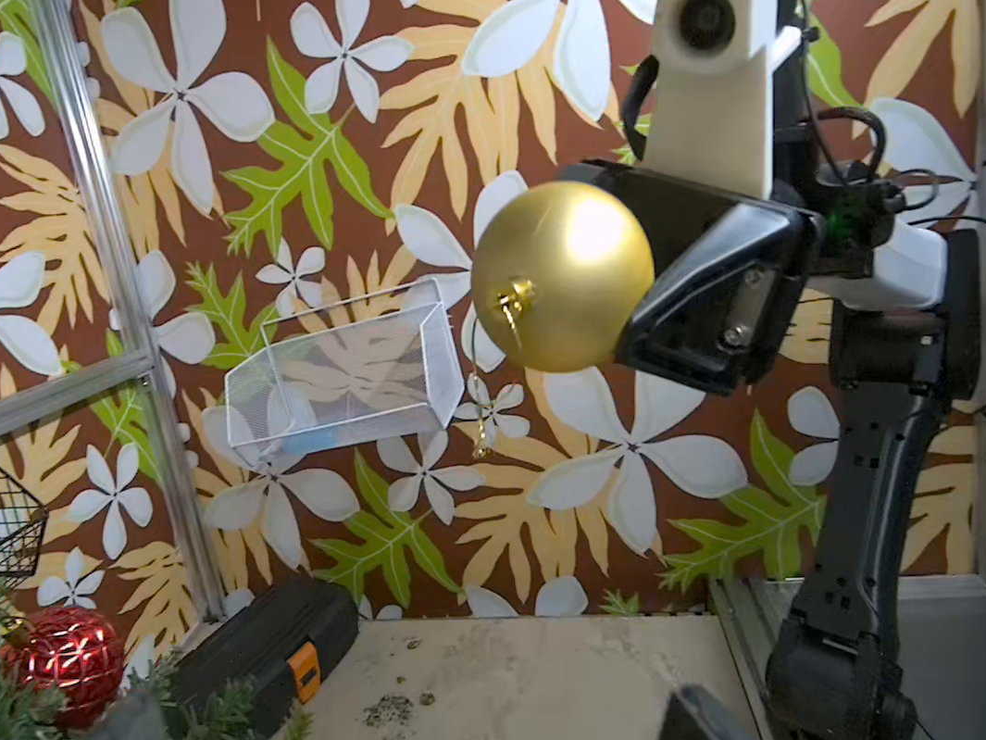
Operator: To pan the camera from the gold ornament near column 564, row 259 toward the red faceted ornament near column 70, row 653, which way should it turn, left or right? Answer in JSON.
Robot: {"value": "left"}
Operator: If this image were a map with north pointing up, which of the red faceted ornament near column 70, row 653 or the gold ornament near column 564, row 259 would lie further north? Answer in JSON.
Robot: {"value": "the gold ornament"}
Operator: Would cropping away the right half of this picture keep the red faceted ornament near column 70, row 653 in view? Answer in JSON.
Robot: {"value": "yes"}
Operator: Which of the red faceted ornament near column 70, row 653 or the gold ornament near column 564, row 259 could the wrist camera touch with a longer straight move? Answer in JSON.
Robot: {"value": "the red faceted ornament"}
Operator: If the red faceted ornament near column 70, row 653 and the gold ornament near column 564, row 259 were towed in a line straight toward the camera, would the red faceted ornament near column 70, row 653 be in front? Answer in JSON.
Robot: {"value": "no"}
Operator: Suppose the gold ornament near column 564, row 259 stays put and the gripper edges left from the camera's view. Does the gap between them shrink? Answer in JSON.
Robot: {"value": "no"}
